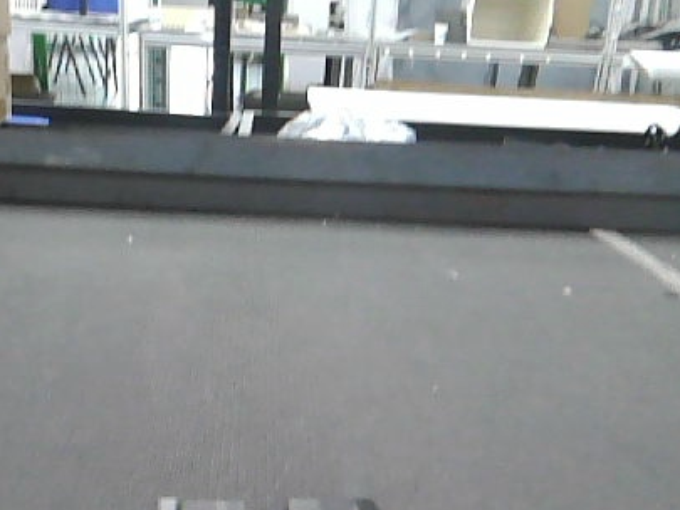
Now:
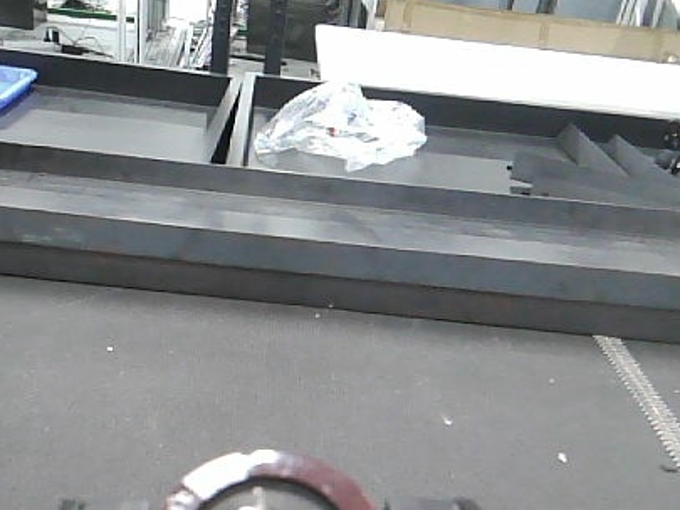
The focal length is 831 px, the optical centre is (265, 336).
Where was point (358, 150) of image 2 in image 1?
hidden
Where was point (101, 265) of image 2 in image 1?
[118, 188]
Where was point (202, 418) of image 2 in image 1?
[219, 274]
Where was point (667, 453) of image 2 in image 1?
[668, 287]
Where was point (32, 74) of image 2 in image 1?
[46, 124]
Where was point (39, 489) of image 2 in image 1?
[69, 311]
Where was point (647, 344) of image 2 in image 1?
[642, 234]
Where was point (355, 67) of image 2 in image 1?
[347, 110]
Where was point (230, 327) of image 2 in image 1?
[242, 228]
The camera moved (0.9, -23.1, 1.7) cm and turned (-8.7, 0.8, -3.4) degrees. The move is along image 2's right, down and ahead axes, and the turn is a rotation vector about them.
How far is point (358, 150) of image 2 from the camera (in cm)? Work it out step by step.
Same point in image 1: hidden, so can't triangulate
Depth ≈ 144.8 cm
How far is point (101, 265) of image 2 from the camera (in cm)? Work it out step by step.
Same point in image 1: (118, 188)
Lens distortion: small
Corrected for the turn = (118, 188) rotated by (8.7, -0.8, 3.4) degrees = (113, 43)
Disparity in y = 43 - 265 = -222 px
Pixels from centre = 43 - 336 = -293 px
Depth = (focal length × move down - pixels from centre × move ahead) / disparity = (831 × (-23.1) - (-293) × 1.7) / (-222) = (-19196.1 - (-498.1)) / (-222) = -18698 / (-222) = 84.2 cm
